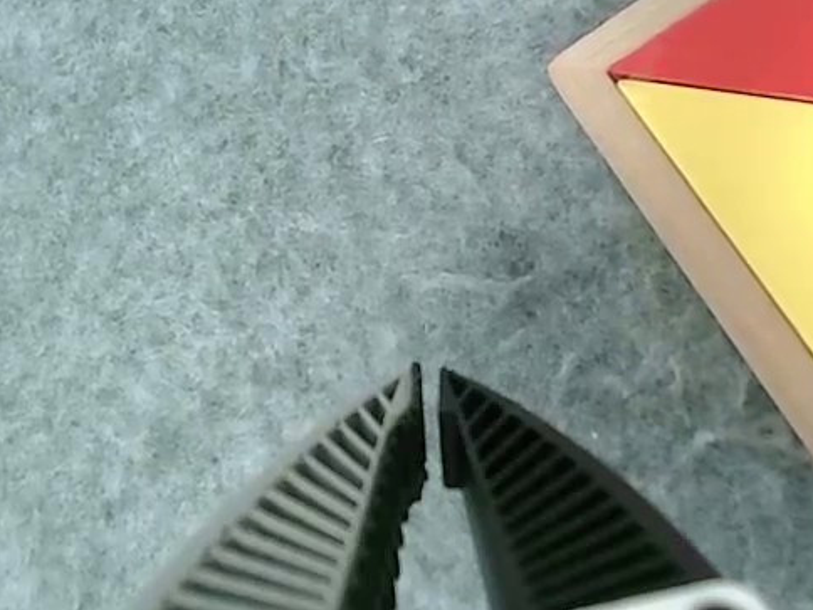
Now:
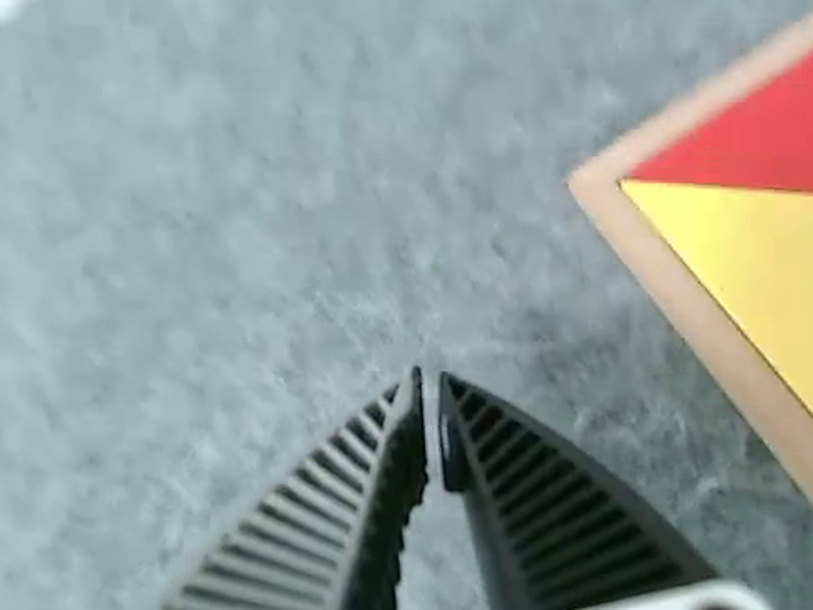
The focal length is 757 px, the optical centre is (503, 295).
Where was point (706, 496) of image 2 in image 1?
[700, 450]
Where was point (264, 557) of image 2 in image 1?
on the gripper
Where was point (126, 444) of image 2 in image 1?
[41, 383]
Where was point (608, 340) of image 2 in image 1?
[595, 270]
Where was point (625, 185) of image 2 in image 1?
[616, 80]
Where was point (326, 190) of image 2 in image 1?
[243, 70]
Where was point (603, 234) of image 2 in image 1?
[587, 141]
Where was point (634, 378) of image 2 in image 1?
[623, 316]
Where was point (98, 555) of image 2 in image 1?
[29, 508]
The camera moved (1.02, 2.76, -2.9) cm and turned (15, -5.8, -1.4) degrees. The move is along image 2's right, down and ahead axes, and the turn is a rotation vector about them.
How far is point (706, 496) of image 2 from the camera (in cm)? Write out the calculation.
In image 1: (700, 450)
Lens distortion: small
Without the rotation = (700, 450) rotated by (-15, 5.8, 1.4) degrees = (802, 690)
Shift in y = 690 - 496 = 194 px
Pixels from centre = 690 - 295 = 395 px
Depth = (focal length * move down - pixels from centre * move ahead) / shift = (757 * 2.76 - 395 * (-2.9)) / 194 = (2089.32 - (-1145.5)) / 194 = 3234.82 / 194 = 16.7 cm
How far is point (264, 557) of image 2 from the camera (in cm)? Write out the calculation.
In image 1: it moves with the camera, so can't triangulate
Depth by eye ~ 8.7 cm
